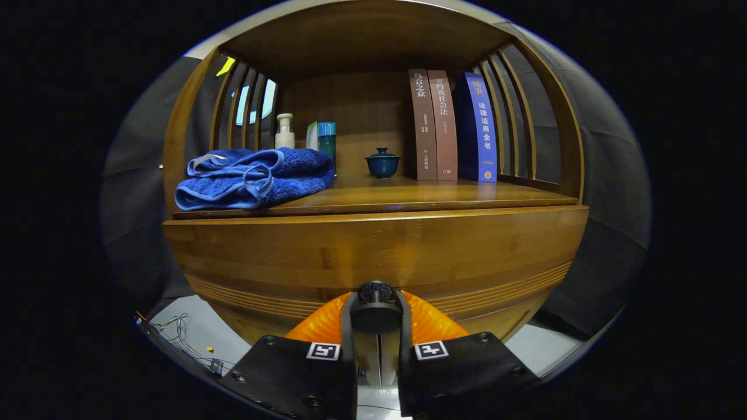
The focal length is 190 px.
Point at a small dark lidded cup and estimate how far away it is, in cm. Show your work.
Pixel: (383, 163)
Opposite edges: (367, 163), (398, 163)
Size in pixels = 398 − 367 = 31 px
Physical size ≈ 6.1 cm
Distance from the camera = focal length × physical size / size in pixels = 190 × 6.1 / 31 = 37.4 cm
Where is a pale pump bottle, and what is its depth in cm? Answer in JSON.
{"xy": [285, 131], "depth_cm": 32.9}
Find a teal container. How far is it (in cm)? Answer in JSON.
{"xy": [327, 137], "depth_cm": 33.8}
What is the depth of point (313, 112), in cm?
41.6
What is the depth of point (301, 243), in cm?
13.6
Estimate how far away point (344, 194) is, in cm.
19.9
